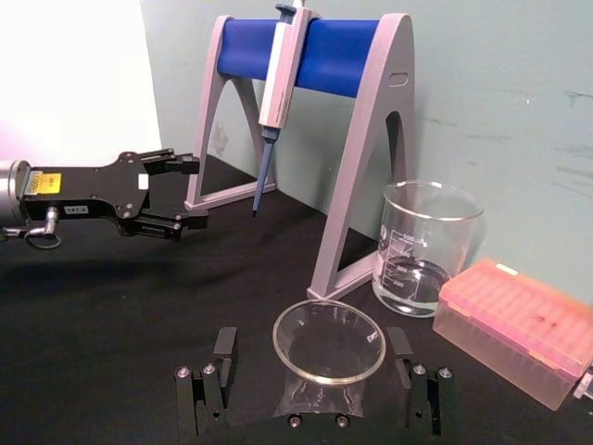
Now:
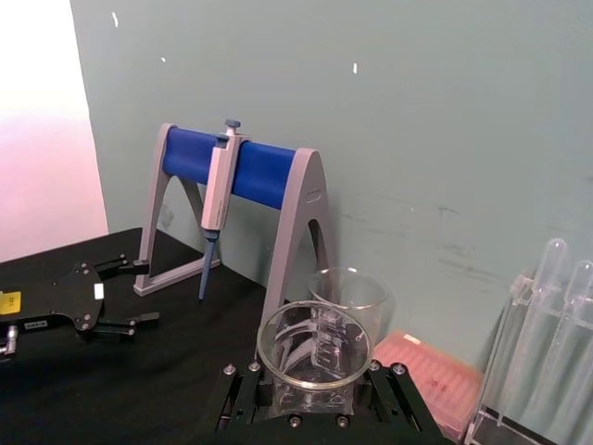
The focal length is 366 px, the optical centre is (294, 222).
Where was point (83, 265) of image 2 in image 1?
[128, 155]
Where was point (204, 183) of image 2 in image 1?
[263, 78]
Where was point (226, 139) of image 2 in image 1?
[293, 11]
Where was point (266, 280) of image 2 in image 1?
[327, 204]
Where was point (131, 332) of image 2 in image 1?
[176, 226]
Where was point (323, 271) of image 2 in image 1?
[400, 184]
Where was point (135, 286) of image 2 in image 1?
[186, 203]
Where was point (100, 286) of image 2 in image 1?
[145, 176]
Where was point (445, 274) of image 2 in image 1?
[564, 188]
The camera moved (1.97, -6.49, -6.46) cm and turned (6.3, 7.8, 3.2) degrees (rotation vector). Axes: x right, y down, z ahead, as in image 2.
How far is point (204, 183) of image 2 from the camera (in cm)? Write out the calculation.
Same point in image 1: (263, 78)
Lens distortion: small
Without the rotation = (263, 78) rotated by (-6.3, -7.8, -3.2) degrees = (207, 123)
Disparity in y = 123 - 183 = -60 px
Pixels from centre = 123 - 222 = -99 px
Depth = (focal length * move down - pixels from centre * move ahead) / disparity = (366 * (-6.49) - (-99) * (-6.46)) / (-60) = (-2375.34 - 639.54) / (-60) = -3014.88 / (-60) = 50.2 cm
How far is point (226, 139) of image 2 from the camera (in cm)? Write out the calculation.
Same point in image 1: (293, 11)
Lens distortion: small
Without the rotation = (293, 11) rotated by (-6.3, -7.8, -3.2) degrees = (234, 61)
Disparity in y = 61 - 139 = -78 px
Pixels from centre = 61 - 222 = -161 px
Depth = (focal length * move down - pixels from centre * move ahead) / disparity = (366 * (-6.49) - (-161) * (-6.46)) / (-78) = (-2375.34 - 1040.06) / (-78) = -3415.4 / (-78) = 43.8 cm
